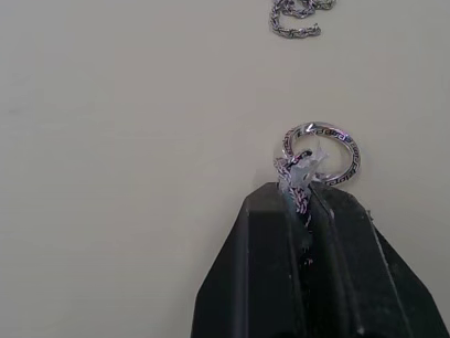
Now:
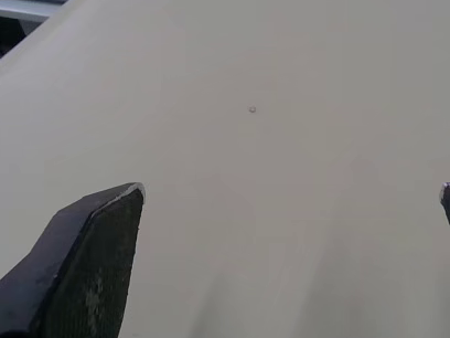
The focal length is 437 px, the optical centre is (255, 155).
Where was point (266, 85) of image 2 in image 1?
out of view
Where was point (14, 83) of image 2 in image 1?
out of view
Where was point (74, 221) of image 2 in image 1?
on the gripper
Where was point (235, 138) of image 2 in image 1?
out of view
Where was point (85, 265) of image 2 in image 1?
on the gripper
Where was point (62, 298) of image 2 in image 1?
on the gripper
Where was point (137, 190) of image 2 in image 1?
on the gripper
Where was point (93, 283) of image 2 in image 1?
on the gripper
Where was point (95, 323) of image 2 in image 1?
on the gripper
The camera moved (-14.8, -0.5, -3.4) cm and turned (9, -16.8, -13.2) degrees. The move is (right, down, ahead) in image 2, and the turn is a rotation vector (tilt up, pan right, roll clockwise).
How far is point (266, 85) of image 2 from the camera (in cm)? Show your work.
In image 1: out of view, so can't triangulate
Depth ~ 21.6 cm
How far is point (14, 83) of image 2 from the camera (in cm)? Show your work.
In image 1: out of view, so can't triangulate
Depth ~ 24.1 cm
